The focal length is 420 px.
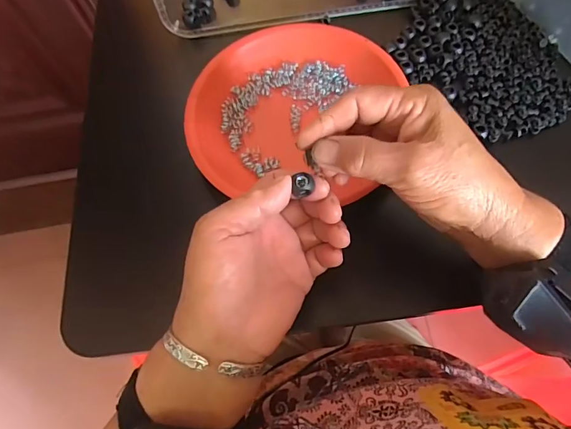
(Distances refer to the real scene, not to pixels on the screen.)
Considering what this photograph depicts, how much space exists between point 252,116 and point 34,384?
138.5 centimetres

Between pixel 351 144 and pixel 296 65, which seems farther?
pixel 296 65

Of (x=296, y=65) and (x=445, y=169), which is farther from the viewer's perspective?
(x=296, y=65)

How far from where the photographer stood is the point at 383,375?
1.158 feet

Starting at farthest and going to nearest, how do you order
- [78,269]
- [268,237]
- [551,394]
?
1. [551,394]
2. [78,269]
3. [268,237]

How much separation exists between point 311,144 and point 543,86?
0.263m

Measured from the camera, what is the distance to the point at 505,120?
1.178ft

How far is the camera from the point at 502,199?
0.227m

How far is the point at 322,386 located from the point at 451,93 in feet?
0.933

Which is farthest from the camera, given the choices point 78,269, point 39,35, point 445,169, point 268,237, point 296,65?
point 39,35

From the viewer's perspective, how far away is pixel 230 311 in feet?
0.765

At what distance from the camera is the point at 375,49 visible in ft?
1.239

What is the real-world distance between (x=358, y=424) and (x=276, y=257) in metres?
0.117

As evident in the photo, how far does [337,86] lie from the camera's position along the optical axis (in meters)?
0.391

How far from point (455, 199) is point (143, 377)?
20.0 cm

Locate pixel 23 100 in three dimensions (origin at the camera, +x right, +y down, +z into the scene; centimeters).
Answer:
(-65.7, -28.7, 108.5)

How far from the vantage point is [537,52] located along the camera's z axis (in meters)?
0.383

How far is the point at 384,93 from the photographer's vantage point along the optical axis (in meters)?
0.236

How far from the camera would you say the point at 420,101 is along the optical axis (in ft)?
0.761

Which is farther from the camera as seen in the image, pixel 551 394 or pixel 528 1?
pixel 551 394

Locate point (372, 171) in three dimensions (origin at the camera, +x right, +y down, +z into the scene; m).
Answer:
(0.048, -0.024, 0.228)

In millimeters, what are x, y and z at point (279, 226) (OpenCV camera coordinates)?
(-3, 8, 277)

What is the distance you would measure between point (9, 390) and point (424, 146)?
4.920 feet
